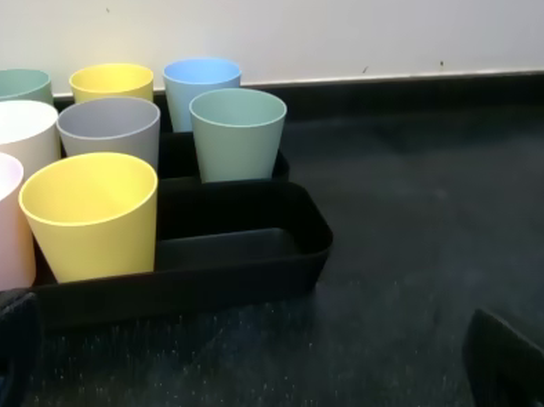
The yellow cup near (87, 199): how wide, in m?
0.066
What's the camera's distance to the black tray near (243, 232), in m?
0.356
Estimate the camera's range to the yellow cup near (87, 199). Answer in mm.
295
